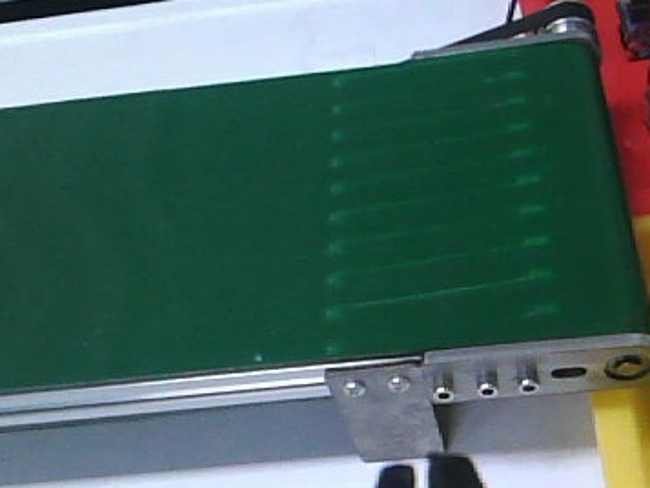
- In the actual world, the point at (259,326) is how far from the point at (113,447)? Round it.
- Around 11 centimeters
- Looking at this photo, would you say the point at (259,326) is nearer to the camera than the point at (113,447)? (Y/N)
- Y
- Straight-line distance, the point at (0,388) to the point at (527,317)? Round it.
- Around 18 centimeters
- Distance from the point at (363,370) to the point at (623,230)? Round it.
- Around 11 centimeters
